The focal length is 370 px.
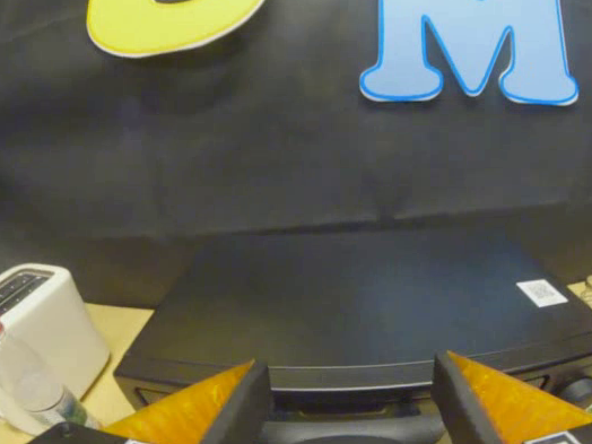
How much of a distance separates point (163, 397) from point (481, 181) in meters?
0.493

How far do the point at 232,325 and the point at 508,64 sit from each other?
52.2 centimetres

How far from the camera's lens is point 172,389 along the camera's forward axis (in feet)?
0.622

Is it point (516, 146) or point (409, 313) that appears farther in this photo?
point (516, 146)

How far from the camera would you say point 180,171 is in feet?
1.627

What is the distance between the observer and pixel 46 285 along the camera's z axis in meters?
0.371

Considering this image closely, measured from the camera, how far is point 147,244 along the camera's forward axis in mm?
548

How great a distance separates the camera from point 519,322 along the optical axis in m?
0.205

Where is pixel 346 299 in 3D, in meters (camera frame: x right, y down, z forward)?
(0.037, 0.068, 0.269)

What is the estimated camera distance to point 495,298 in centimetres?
24.0

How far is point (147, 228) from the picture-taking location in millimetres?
535

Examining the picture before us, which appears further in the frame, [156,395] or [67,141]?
[67,141]

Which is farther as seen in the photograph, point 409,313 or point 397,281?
point 397,281

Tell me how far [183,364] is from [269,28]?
45.2 centimetres

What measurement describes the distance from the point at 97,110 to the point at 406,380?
53.9cm

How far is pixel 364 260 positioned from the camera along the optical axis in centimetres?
33.5

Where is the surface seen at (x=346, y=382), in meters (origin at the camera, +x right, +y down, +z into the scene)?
(0.025, 0.102, 0.182)

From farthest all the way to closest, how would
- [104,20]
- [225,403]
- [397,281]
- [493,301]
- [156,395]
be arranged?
[104,20] > [397,281] > [493,301] > [156,395] > [225,403]

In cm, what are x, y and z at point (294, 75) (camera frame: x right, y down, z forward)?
(-0.7, -22.0, 44.3)

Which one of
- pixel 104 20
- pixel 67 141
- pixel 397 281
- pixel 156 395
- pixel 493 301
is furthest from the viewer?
pixel 67 141

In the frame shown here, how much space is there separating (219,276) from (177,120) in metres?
0.273

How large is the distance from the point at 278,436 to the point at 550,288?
9.39 inches

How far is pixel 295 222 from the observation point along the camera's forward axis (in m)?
0.517
